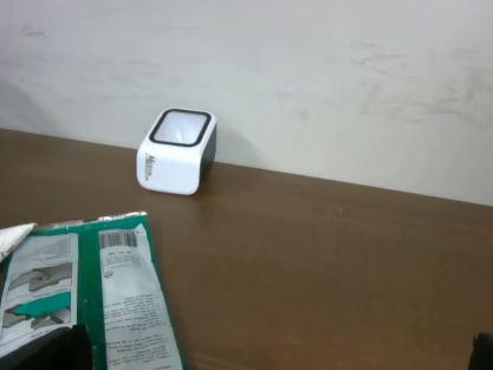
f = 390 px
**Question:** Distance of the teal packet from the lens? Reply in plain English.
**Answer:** The depth is 36.4 cm.

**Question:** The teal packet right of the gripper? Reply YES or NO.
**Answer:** NO

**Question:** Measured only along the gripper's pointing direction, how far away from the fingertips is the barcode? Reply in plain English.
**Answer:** Something like 29.2 cm.

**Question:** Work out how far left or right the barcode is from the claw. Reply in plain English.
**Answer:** I'd say 16.2 cm to the left.

